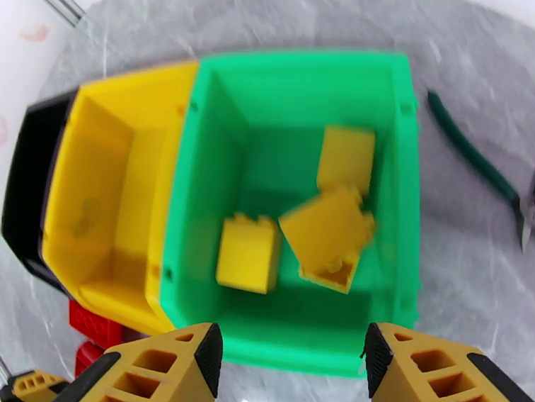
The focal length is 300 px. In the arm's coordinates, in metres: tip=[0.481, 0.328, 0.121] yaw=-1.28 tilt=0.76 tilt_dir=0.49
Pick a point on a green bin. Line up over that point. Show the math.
Green bin: pixel (298, 60)
Going straight down, the gripper lands at: (323, 303)
Gap right in the image: about -0.002 m
Gap up in the image: about 0.129 m
Image right, in the arm's axes = (cos(yaw), sin(yaw)) = (cos(-1.28), sin(-1.28)) = (0.287, -0.958)
Image up, in the arm's axes = (-sin(yaw), cos(yaw)) = (0.958, 0.287)
Move = gap right * image right + gap up * image up = -0.002 * (0.287, -0.958) + 0.129 * (0.958, 0.287) = (0.123, 0.039) m
Goal = tip + move = (0.481, 0.328) + (0.123, 0.039) = (0.604, 0.367) m
Length of the move = sqrt(0.123^2 + 0.039^2) = 0.129 m
Already lined up (within 0.02 m)? 0.129 >= 0.02, so no
